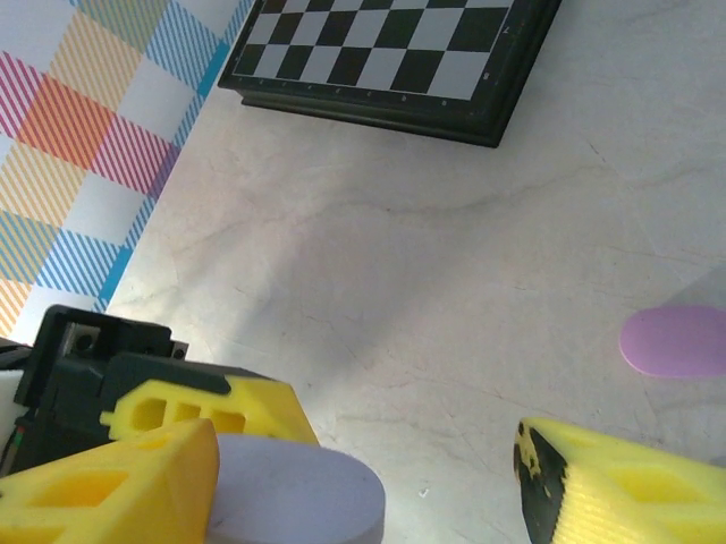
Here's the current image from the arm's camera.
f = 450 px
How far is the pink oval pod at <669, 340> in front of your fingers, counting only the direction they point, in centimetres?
14.3
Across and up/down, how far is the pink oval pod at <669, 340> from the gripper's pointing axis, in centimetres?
17.6 right, then 7.3 down
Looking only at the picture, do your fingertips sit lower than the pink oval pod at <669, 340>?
yes
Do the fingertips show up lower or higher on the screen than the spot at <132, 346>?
lower
